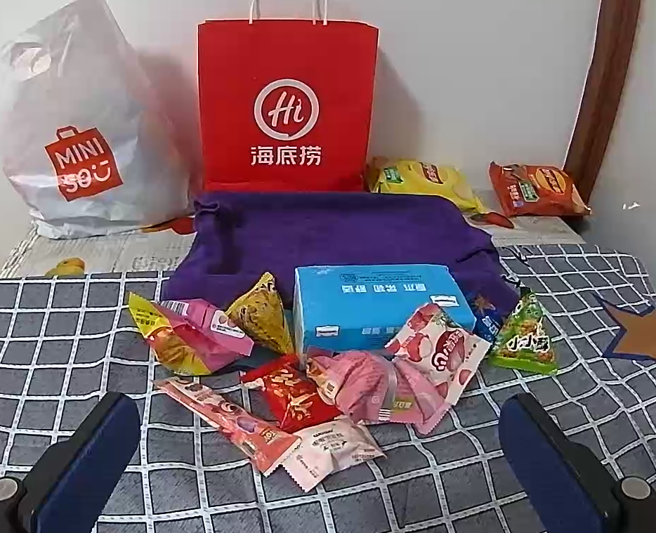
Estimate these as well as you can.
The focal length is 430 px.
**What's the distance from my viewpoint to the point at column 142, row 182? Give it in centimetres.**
51.6

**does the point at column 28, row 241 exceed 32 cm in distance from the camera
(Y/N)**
Y

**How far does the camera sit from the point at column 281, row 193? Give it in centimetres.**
59.5

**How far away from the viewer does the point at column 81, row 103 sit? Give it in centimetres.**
42.2

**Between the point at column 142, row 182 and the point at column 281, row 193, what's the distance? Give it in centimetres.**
19.2

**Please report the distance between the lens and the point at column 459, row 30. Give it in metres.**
0.595

